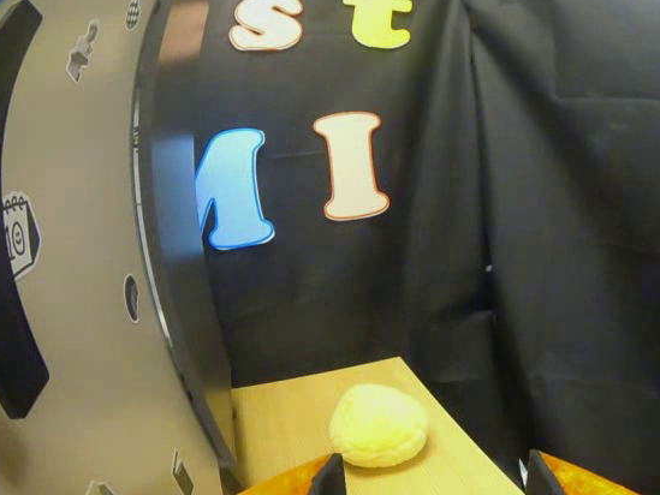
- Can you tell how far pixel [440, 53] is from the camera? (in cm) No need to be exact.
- 91 centimeters
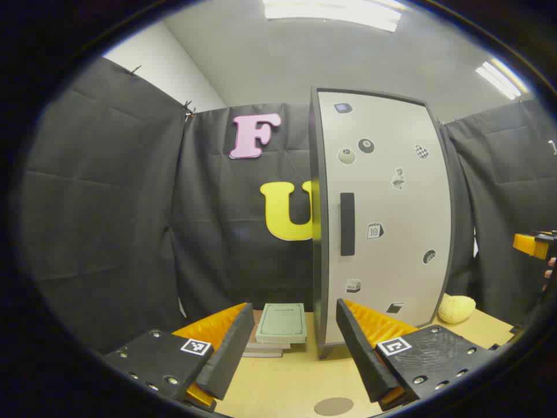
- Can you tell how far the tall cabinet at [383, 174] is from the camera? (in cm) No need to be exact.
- 40 centimeters
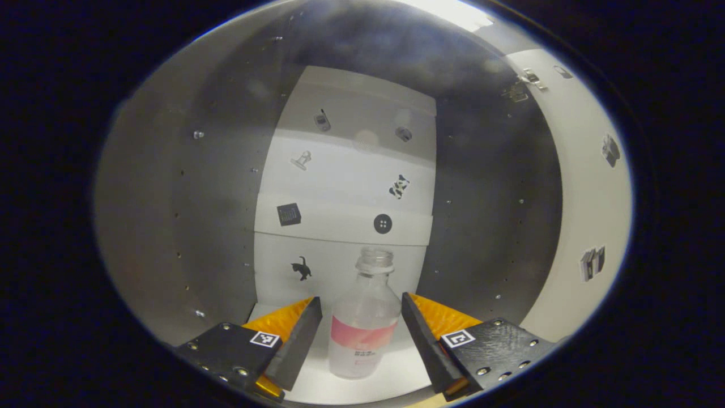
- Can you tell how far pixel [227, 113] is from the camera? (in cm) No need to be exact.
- 12 centimeters
